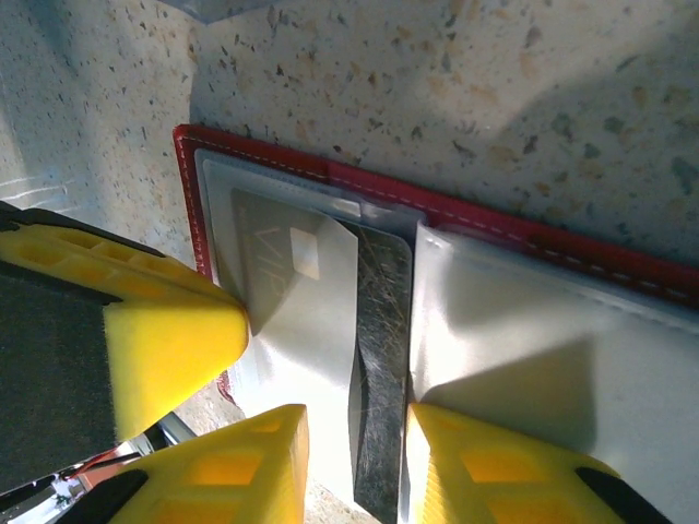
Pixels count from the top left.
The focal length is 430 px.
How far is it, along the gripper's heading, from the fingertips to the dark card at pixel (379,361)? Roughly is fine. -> The dark card at pixel (379,361) lies ahead of the gripper tips, along the gripper axis, by 6 mm.
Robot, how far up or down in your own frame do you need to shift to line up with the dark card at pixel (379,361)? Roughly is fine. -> In the eye-in-hand camera, the up/down gap between the gripper's aim and the dark card at pixel (379,361) is 12 mm up.
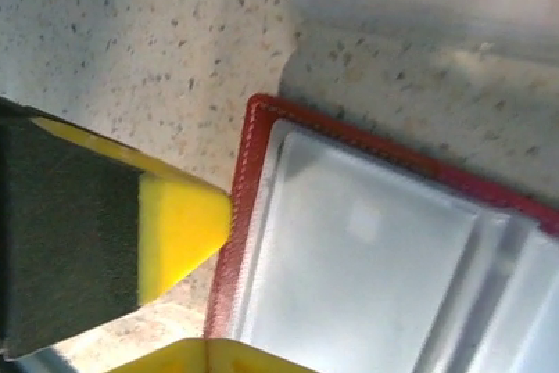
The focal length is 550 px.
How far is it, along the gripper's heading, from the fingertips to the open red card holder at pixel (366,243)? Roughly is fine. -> The open red card holder at pixel (366,243) lies ahead of the gripper tips, along the gripper axis, by 53 mm.
